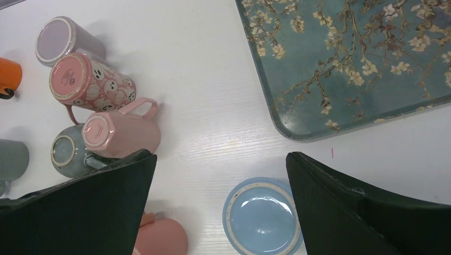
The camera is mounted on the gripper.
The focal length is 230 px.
To center on the patterned pink mug located at column 88, row 86, the arm must translate left.
To center on the smooth pink ceramic mug located at column 121, row 132, the arm must translate left.
To center on the floral tray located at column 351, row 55, the arm must translate right.
